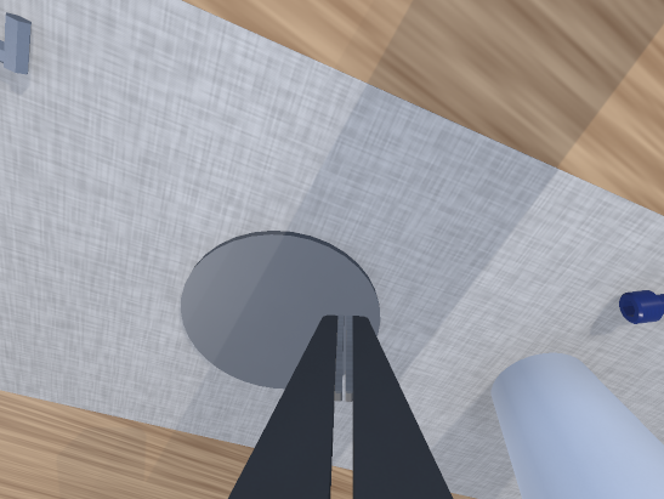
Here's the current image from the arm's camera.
As for the surface at column 232, row 3 and the coaster located at column 271, row 302, the farther away is the coaster located at column 271, row 302.
Along the camera's viewing axis, the surface at column 364, row 72 is 13.7 cm out.
A string stretched from the cup located at column 595, row 466 to the coaster located at column 271, row 302 would measure 15.4 cm.
From the viewpoint of this photo, the cup located at column 595, row 466 is 14.6 cm away.
The photo places the surface at column 215, row 114 at a depth of 14.2 cm.
The camera sees the surface at column 512, row 406 at a depth of 19.2 cm.
The actual distance between the surface at column 137, row 142 and the surface at column 364, row 72 is close to 9.3 cm.
In this image, the depth of the surface at column 137, row 142 is roughly 14.7 cm.
